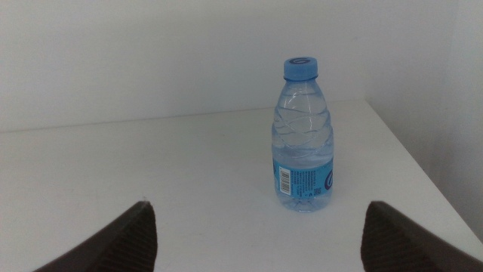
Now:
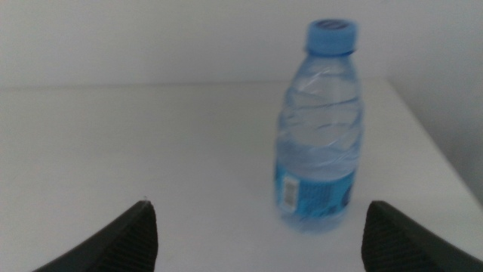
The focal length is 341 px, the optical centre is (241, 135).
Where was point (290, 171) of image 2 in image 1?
[282, 165]
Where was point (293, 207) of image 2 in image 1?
[288, 193]
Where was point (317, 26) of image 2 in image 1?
[290, 62]
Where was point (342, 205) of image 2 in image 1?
[325, 187]
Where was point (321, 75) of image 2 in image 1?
[297, 95]
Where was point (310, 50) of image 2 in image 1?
[287, 78]
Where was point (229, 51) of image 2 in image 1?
[233, 85]
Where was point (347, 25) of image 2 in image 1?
[310, 60]
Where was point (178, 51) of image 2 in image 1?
[191, 89]
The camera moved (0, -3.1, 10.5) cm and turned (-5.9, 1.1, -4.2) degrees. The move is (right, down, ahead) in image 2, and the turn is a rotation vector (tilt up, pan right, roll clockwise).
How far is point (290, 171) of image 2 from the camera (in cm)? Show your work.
In image 1: (282, 165)
Lens distortion: small
Corrected for the turn = (282, 165) rotated by (5.9, -1.1, 4.2) degrees = (274, 132)
Shift in y = 132 − 171 = -39 px
Pixels from centre = 132 − 135 = -3 px
Depth = (focal length × move down − pixels from centre × move ahead) ÷ shift = (341 × (-3.1) − (-3) × 10.5) ÷ (-39) = (-1057.1 − (-31.5)) ÷ (-39) = -1025.6 ÷ (-39) = 26.3 cm
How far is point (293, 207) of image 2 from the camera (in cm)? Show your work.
In image 1: (288, 193)
Lens distortion: small
Corrected for the turn = (288, 193) rotated by (5.9, -1.1, 4.2) degrees = (278, 160)
Shift in y = 160 − 207 = -47 px
Pixels from centre = 160 − 135 = 25 px
Depth = (focal length × move down − pixels from centre × move ahead) ÷ shift = (341 × (-3.1) − 25 × 10.5) ÷ (-47) = (-1057.1 − 262.5) ÷ (-47) = -1319.6 ÷ (-47) = 28.1 cm
